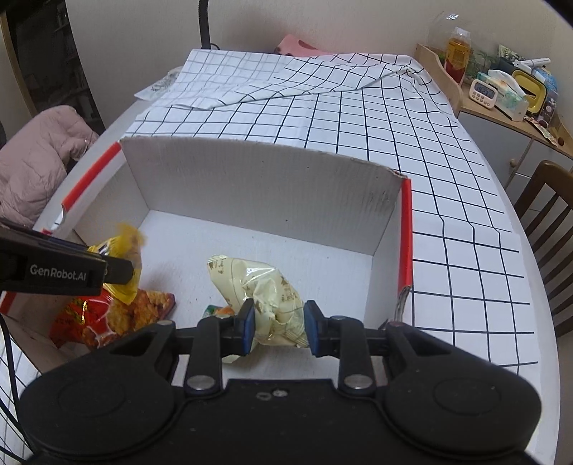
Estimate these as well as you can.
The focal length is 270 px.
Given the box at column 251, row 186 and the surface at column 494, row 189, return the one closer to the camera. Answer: The box at column 251, row 186, it seems.
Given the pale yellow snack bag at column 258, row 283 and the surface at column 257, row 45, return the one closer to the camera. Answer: The pale yellow snack bag at column 258, row 283, it seems.
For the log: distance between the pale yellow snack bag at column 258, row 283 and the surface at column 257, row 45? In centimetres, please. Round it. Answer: Close to 86 cm.
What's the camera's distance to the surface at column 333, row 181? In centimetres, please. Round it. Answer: The camera is 21 cm from the surface at column 333, row 181.
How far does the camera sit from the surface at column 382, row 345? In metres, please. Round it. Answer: About 0.09 m from the camera.
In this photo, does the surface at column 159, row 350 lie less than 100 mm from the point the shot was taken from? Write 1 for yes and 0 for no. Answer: 1
